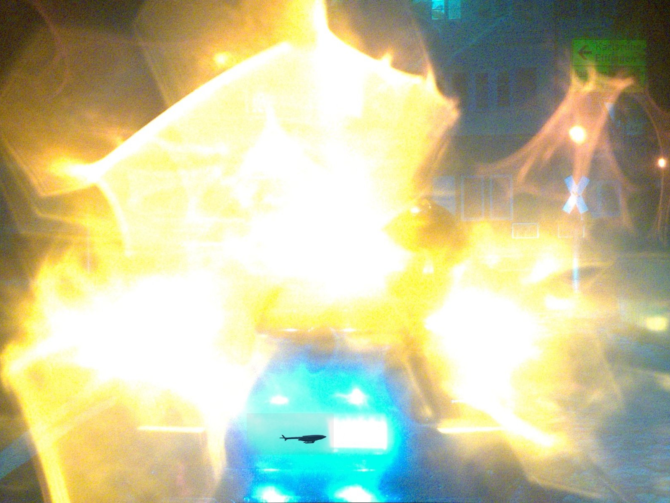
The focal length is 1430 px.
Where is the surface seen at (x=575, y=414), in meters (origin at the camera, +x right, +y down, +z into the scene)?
(1.67, 1.13, 10.01)

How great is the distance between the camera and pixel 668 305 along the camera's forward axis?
50.1 feet

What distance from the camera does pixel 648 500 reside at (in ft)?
23.6

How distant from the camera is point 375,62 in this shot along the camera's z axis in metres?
50.5

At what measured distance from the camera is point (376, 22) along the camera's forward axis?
5045 cm

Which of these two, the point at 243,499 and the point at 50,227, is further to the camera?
the point at 50,227

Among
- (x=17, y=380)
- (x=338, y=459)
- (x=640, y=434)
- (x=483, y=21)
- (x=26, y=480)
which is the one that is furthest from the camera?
(x=483, y=21)

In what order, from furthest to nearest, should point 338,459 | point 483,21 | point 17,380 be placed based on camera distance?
point 483,21 > point 17,380 > point 338,459

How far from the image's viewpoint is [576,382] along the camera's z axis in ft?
39.5

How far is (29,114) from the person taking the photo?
223 feet

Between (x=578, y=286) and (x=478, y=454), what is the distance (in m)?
22.0

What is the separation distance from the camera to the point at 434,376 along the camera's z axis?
18.5 ft

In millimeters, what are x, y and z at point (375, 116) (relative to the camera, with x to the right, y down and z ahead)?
(1436, -4718, 50527)

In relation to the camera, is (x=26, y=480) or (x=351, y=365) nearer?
(x=351, y=365)

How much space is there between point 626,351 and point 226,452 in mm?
9411

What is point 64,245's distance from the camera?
164 ft

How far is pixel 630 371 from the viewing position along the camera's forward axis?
1273 centimetres

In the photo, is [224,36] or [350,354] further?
[224,36]

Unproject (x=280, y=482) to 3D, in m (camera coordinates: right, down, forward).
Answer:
(-0.21, 0.90, 5.64)

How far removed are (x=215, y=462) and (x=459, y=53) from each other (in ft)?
147

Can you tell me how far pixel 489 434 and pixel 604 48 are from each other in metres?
22.6

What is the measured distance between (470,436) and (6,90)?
2579 inches

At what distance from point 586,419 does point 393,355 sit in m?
4.41
